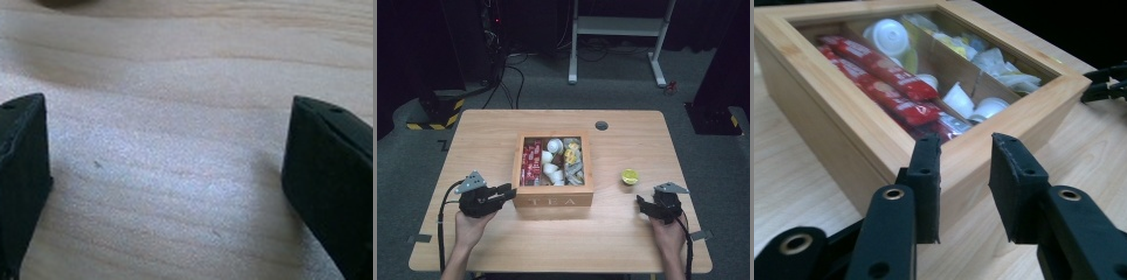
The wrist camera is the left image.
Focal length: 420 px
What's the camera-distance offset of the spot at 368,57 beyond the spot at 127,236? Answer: The spot at 368,57 is 32 millimeters farther back.
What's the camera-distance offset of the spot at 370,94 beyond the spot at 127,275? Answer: The spot at 370,94 is 30 millimeters farther back.
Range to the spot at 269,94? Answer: Looks like 123 millimeters.
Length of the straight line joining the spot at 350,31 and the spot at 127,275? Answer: That's roughly 99 millimeters.
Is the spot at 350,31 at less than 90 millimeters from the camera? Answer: No.
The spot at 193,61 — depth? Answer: 125 millimeters, roughly.
